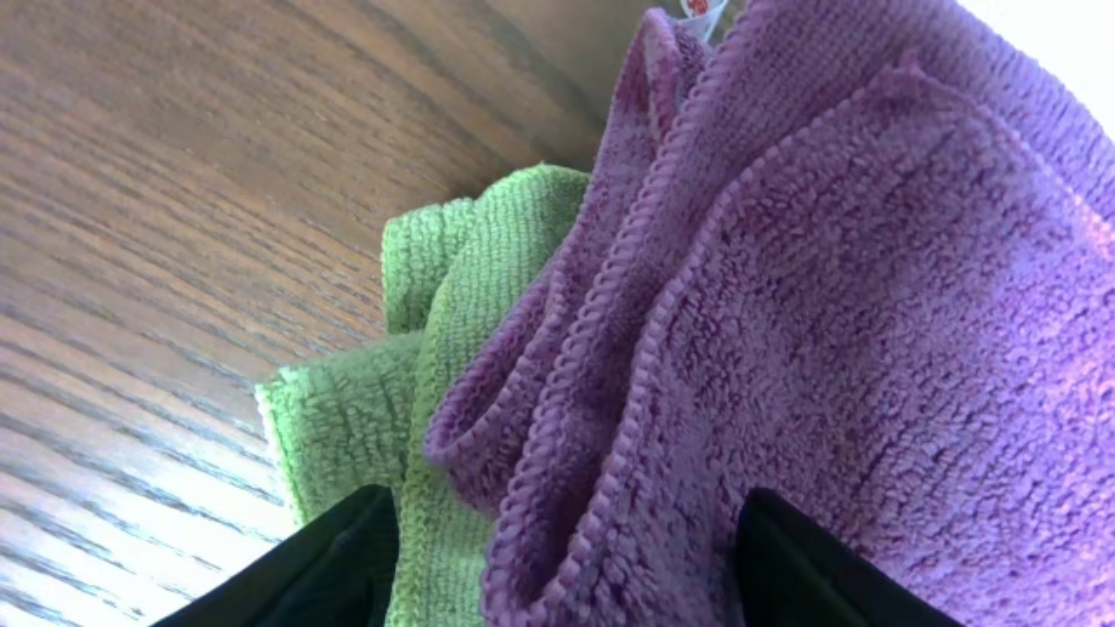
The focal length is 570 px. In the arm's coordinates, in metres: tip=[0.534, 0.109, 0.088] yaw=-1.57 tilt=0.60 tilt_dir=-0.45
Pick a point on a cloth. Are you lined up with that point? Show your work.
Cloth: at (833, 342)
Where the gripper would land if lowered straight down: (556, 514)
Gap right in the picture ≈ 0.045 m
Gap up in the picture ≈ 0.030 m
Picture right, in the arm's axes = (cos(yaw), sin(yaw)) = (cos(-1.57), sin(-1.57)) = (0.001, -1.000)
Picture up, in the arm's axes = (-sin(yaw), cos(yaw)) = (1.000, 0.001)
Move = gap right × picture right + gap up × picture up = 0.045 × (0.001, -1.000) + 0.030 × (1.000, 0.001) = (0.030, -0.045) m
New position = tip + move = (0.534, 0.109) + (0.030, -0.045) = (0.564, 0.064) m
Distance to move = √(0.030² + (-0.045)²) = 0.054 m
Lined up (within 0.02 m)? 0.054 ≥ 0.02, so no
